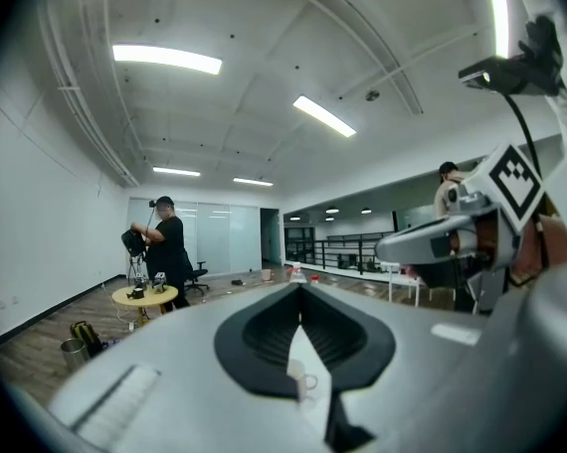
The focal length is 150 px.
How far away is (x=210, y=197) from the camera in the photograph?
471.4cm

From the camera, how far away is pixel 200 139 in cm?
331.4

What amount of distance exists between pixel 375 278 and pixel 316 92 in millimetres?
3980

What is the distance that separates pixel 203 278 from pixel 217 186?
3026 millimetres

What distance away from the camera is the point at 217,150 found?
3883mm

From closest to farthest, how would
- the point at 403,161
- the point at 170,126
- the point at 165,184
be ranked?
the point at 403,161
the point at 170,126
the point at 165,184

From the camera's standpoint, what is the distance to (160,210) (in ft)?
4.829

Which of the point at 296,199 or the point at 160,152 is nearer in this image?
the point at 160,152

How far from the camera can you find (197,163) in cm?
426.8

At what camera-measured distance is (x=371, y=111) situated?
229.2 cm

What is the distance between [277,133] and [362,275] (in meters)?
4.090

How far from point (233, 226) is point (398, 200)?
5.524m

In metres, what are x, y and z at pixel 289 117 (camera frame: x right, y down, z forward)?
(0.116, -2.395, 2.792)

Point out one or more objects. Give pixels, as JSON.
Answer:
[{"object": "cup", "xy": [306, 384]}]

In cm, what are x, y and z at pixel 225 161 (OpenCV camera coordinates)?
(-180.3, -195.6, 416.9)

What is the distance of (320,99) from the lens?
2219 millimetres

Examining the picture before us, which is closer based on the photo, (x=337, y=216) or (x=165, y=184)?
(x=165, y=184)

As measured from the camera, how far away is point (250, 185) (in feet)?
17.984
